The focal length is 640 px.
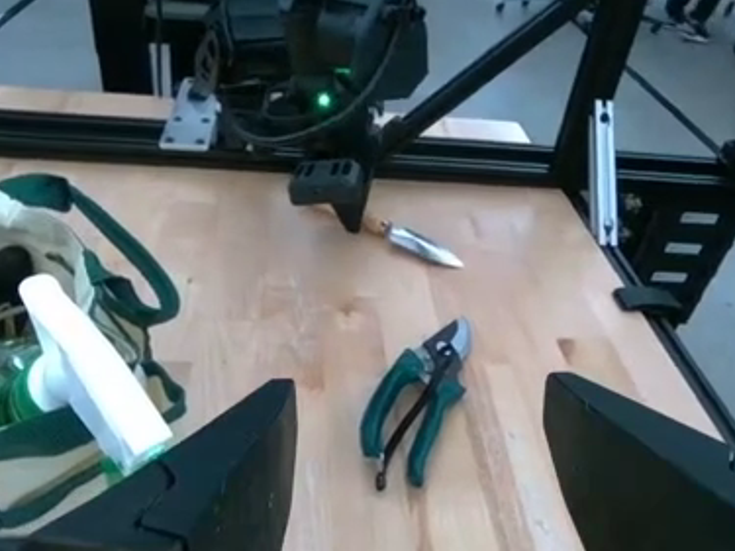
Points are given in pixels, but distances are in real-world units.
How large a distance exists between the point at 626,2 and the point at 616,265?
0.805 ft

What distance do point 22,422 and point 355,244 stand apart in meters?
0.390

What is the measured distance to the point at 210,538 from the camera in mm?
64

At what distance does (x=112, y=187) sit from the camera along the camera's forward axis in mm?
606

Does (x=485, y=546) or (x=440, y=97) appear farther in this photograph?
(x=440, y=97)

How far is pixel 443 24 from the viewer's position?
3.909m

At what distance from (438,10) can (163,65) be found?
356.7 centimetres

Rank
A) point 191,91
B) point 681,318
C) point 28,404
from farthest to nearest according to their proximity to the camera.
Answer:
point 191,91
point 681,318
point 28,404

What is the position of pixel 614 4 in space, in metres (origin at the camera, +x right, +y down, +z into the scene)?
(0.231, -0.253, 0.599)

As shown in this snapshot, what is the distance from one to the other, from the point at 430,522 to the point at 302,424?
0.101m

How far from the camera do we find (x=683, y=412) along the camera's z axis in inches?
17.82

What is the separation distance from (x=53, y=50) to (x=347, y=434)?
3.310 m

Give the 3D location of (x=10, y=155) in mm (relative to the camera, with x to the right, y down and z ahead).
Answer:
(-358, -120, 628)

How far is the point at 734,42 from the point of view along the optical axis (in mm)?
4495

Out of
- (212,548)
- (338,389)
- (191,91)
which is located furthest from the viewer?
(191,91)

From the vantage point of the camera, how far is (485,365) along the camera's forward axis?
469 millimetres

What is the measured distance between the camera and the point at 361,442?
1.255ft

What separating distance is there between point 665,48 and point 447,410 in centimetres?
451.8

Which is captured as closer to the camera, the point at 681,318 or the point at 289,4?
the point at 289,4

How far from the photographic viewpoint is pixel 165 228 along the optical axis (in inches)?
22.14

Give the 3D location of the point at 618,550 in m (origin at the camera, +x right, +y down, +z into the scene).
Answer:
(0.033, 0.036, 0.082)

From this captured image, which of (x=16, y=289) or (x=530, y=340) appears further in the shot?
(x=530, y=340)

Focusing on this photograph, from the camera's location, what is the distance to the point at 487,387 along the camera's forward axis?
0.452 metres
